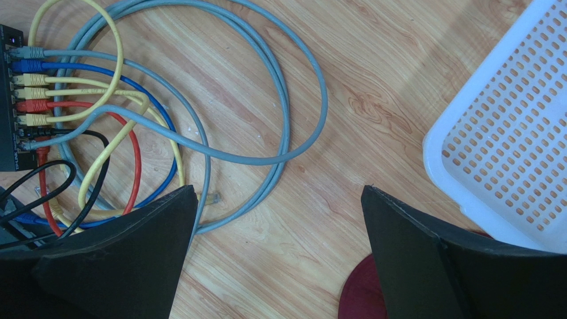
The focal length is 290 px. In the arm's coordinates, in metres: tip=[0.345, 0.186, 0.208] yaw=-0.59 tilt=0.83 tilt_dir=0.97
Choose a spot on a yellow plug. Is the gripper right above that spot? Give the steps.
Yellow plug: pixel (30, 79)
Spot straight below the gripper: (280, 164)
Offset right in the picture ≈ -0.273 m
Offset up in the picture ≈ 0.098 m
Picture right, in the arm's axes = (cos(yaw), sin(yaw)) = (cos(-0.59), sin(-0.59)) = (0.831, -0.556)
Picture up, in the arm's axes = (-sin(yaw), cos(yaw)) = (0.556, 0.831)
Move = offset right * picture right + offset up * picture up = -0.273 * (0.831, -0.556) + 0.098 * (0.556, 0.831) = (-0.172, 0.233) m
New position = tip + move = (0.345, 0.186) + (-0.172, 0.233) = (0.173, 0.419) m
Length of the move = sqrt((-0.172)^2 + 0.233^2) = 0.290 m
Lined up (within 0.02 m)? 0.290 >= 0.02, so no
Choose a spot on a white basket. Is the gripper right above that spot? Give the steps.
White basket: pixel (495, 151)
Spot straight below the gripper: (280, 164)
Offset right in the picture ≈ 0.246 m
Offset up in the picture ≈ 0.013 m
Picture right, in the arm's axes = (cos(yaw), sin(yaw)) = (cos(-0.59), sin(-0.59)) = (0.831, -0.556)
Picture up, in the arm's axes = (-sin(yaw), cos(yaw)) = (0.556, 0.831)
Move = offset right * picture right + offset up * picture up = 0.246 * (0.831, -0.556) + 0.013 * (0.556, 0.831) = (0.212, -0.126) m
New position = tip + move = (0.345, 0.186) + (0.212, -0.126) = (0.557, 0.060) m
Length of the move = sqrt(0.212^2 + (-0.126)^2) = 0.247 m
Lined up (within 0.02 m)? 0.247 >= 0.02, so no
